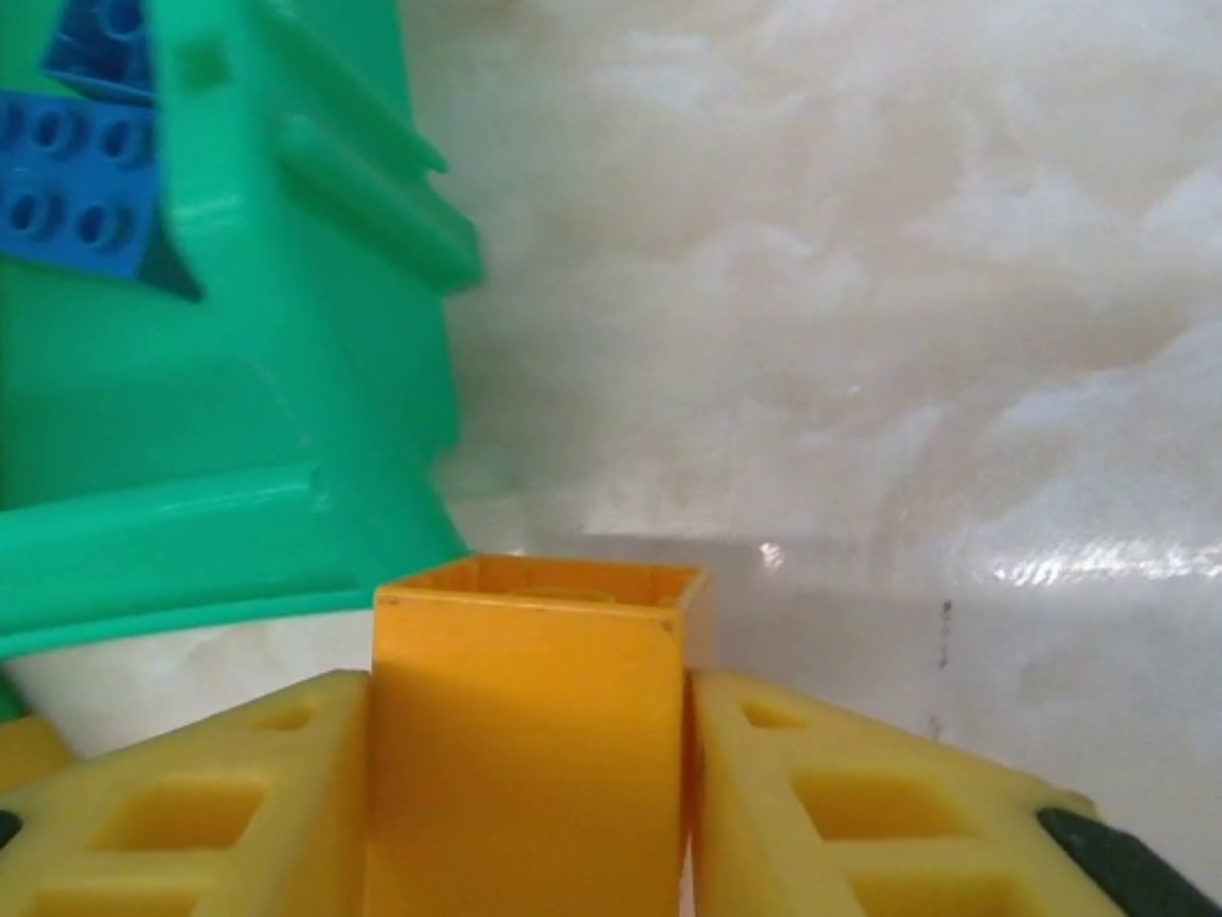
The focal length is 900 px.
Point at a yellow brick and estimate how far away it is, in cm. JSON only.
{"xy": [532, 747], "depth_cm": 8.7}
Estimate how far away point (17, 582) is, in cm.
13.3
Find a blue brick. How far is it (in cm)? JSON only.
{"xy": [55, 188], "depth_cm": 16.8}
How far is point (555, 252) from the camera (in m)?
0.157
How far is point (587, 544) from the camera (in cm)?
14.8
